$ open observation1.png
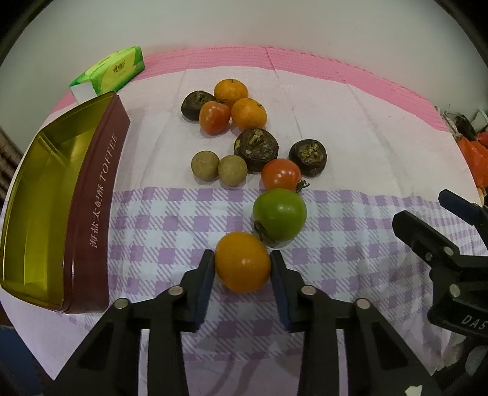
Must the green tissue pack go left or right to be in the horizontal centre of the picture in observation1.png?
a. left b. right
b.
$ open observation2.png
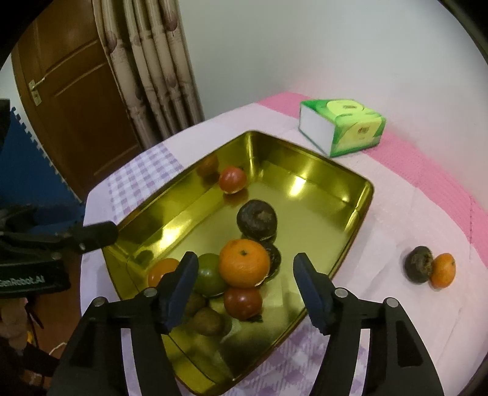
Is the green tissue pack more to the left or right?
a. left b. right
b.
